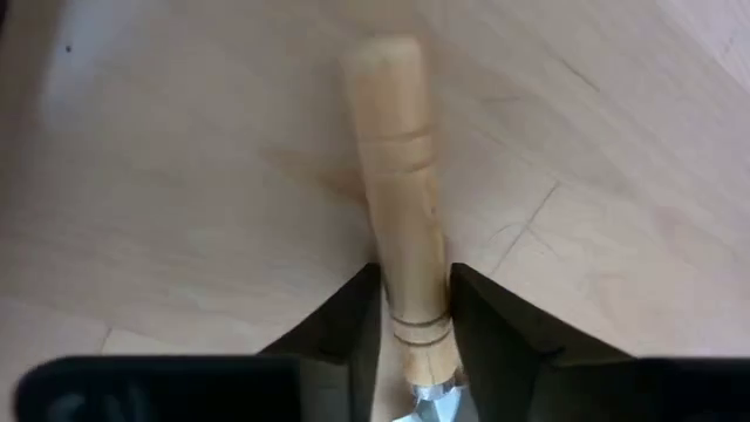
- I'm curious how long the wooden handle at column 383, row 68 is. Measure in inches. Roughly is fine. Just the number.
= 3
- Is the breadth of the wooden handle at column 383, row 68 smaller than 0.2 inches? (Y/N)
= N
